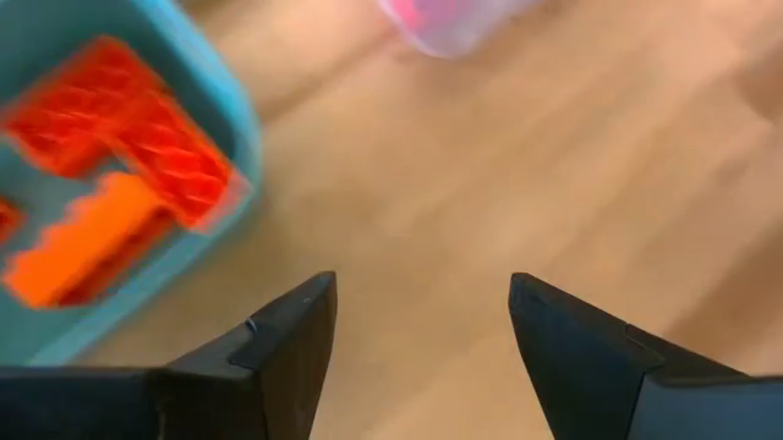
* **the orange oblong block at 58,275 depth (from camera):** 16.6 cm
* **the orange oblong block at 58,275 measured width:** 3.6 cm
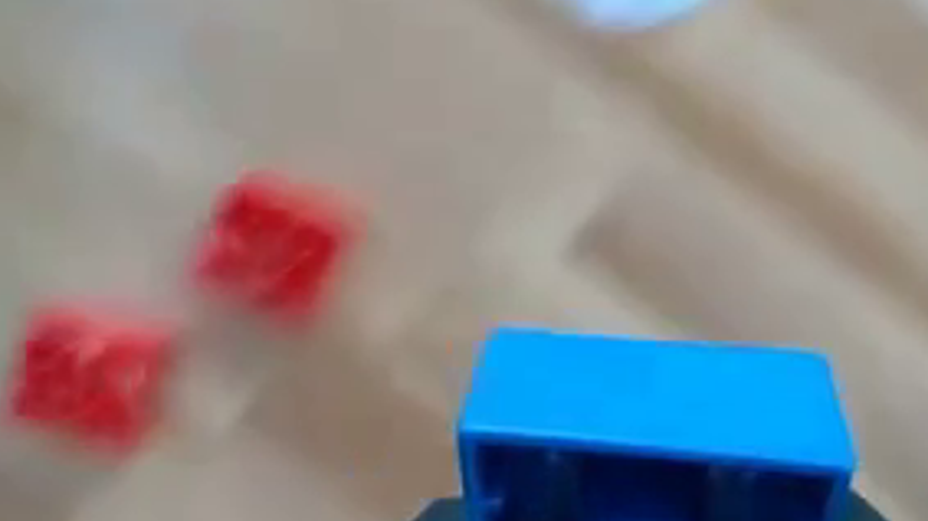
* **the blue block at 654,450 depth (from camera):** 8.2 cm
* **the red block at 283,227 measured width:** 3.4 cm
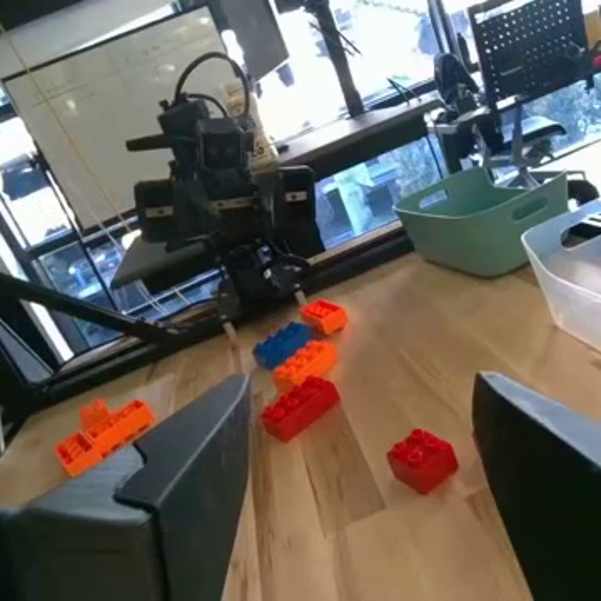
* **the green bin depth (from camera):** 58.3 cm
